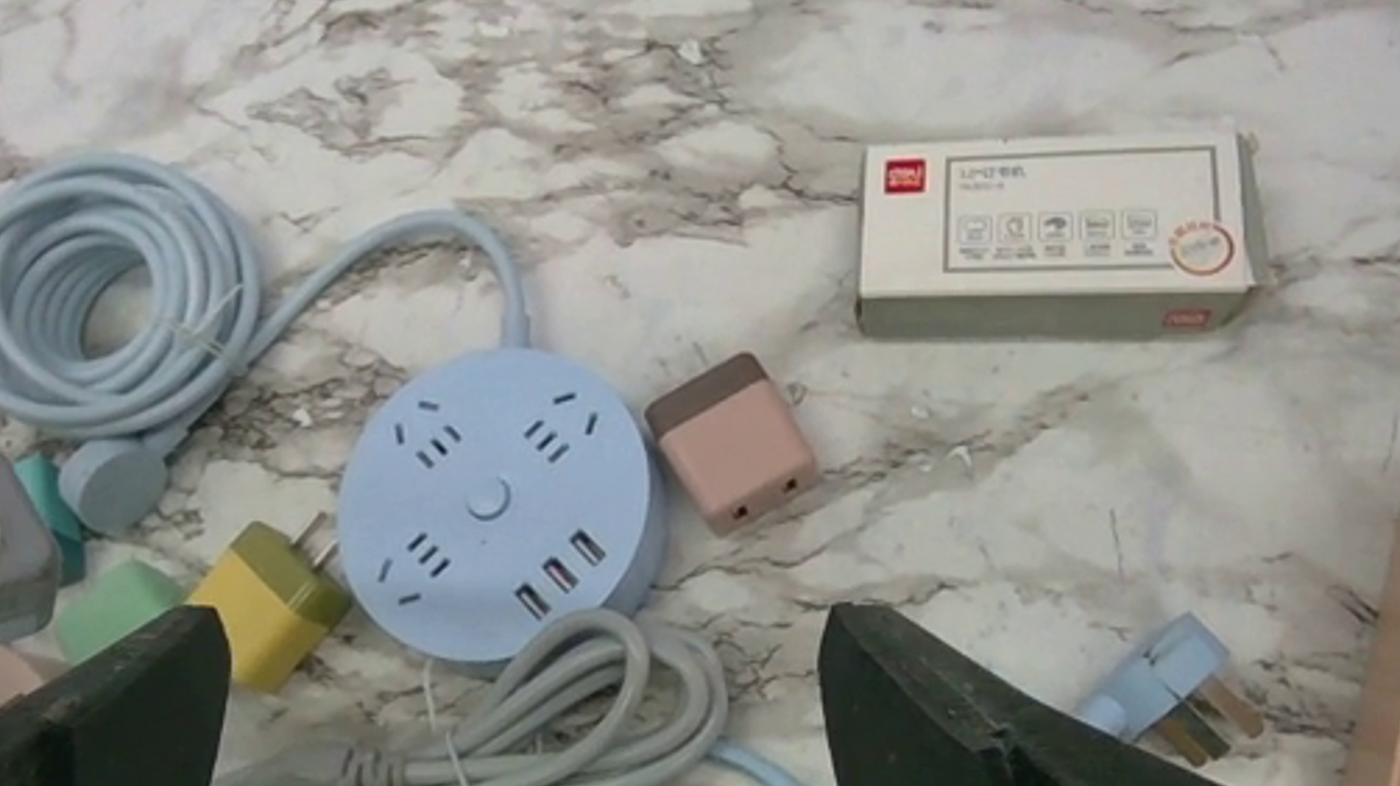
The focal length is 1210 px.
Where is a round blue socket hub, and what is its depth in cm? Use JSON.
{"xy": [500, 517], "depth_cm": 39.2}
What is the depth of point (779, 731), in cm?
37.5
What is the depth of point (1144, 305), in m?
0.363
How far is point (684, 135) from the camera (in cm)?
45.6
